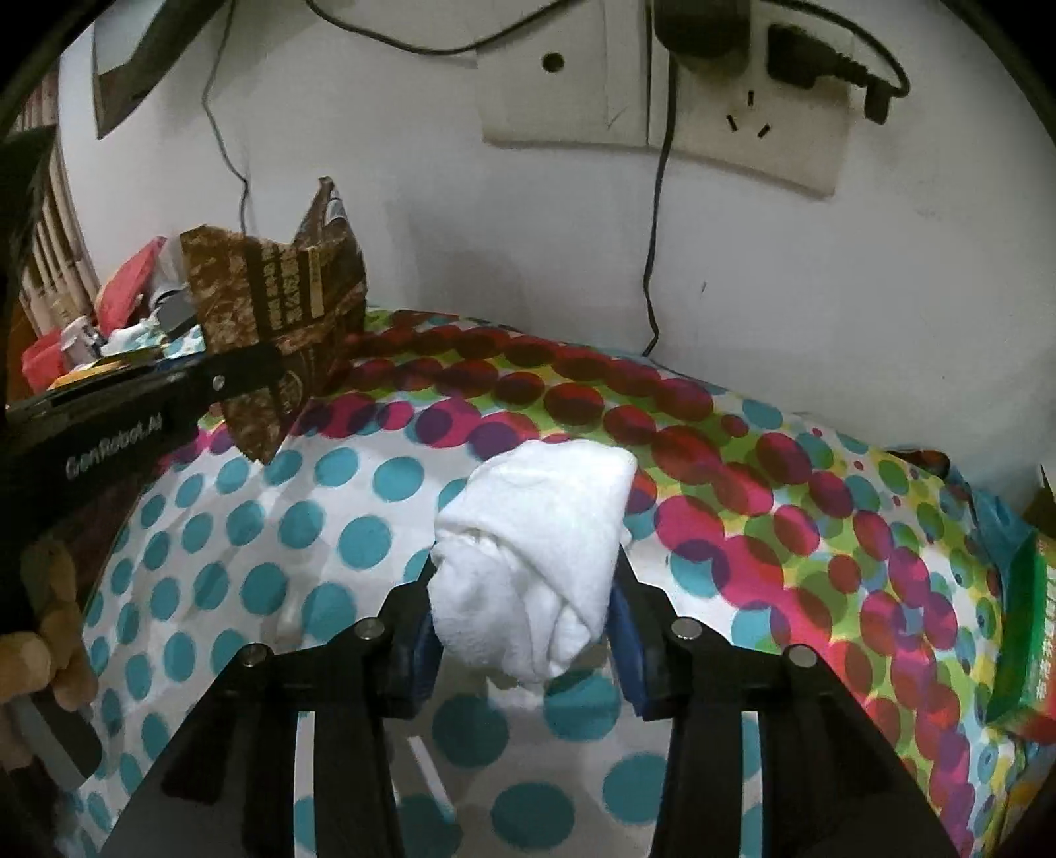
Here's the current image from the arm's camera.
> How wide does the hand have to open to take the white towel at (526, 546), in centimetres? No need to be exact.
I'd put it at 4 centimetres.
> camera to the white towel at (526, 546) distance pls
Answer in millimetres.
The depth is 87 millimetres.
